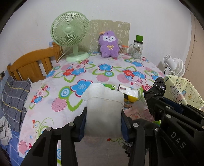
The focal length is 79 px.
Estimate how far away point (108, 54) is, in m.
0.493
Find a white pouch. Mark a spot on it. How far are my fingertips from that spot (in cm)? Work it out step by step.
Where the fingertips would meet: pixel (102, 109), depth ≈ 13.1 cm
White pouch: pixel (104, 109), depth ≈ 10.2 cm
Ahead = object depth − fingertip depth = 10.2 − 13.1 = -2.9 cm
Right of the fingertips ≈ 0.2 cm
Down from the fingertips ≈ -0.7 cm
Total distance = √(ahead² + right² + down²) = √((-2.9)² + 0.2² + (-0.7)²) = 3.0 cm
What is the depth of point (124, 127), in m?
0.081
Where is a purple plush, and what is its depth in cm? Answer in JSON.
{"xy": [109, 44], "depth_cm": 46.7}
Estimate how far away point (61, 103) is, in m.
0.226
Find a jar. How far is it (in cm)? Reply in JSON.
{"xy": [137, 51], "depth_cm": 48.8}
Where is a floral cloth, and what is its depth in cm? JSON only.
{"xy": [89, 71], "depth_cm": 36.3}
